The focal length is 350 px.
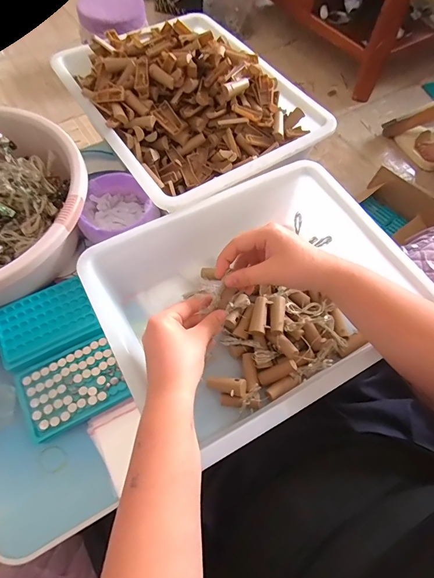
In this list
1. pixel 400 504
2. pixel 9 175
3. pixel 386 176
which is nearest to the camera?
pixel 400 504

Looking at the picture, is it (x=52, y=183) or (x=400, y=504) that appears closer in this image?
(x=400, y=504)

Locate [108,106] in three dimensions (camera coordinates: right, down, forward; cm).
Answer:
(-16.7, -28.2, 53.5)

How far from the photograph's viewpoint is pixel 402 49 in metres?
1.71

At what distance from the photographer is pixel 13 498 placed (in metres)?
0.40

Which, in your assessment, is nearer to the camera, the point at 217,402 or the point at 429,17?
the point at 217,402

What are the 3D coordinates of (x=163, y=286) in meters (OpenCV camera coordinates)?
(-0.083, -0.003, 0.541)

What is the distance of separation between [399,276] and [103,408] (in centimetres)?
41.7

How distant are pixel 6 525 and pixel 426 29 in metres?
2.22

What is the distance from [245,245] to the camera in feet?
1.24

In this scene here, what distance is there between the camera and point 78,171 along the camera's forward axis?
47.3 centimetres

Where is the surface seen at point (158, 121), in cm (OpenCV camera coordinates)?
(-9.0, -26.0, 53.7)

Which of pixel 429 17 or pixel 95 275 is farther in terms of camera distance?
pixel 429 17

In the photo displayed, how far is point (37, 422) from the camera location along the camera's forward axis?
42.2 cm

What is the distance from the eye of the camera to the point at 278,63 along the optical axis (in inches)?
74.35

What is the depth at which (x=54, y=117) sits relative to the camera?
148.4 centimetres

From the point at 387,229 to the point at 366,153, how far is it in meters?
0.54

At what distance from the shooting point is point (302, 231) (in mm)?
559

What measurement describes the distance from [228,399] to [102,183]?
1.191 feet

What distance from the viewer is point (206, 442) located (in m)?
0.40

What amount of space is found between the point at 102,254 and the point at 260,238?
20.3cm

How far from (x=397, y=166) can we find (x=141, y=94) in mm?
1240

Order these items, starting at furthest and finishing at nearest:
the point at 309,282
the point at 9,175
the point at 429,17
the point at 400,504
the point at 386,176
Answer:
1. the point at 429,17
2. the point at 386,176
3. the point at 9,175
4. the point at 309,282
5. the point at 400,504
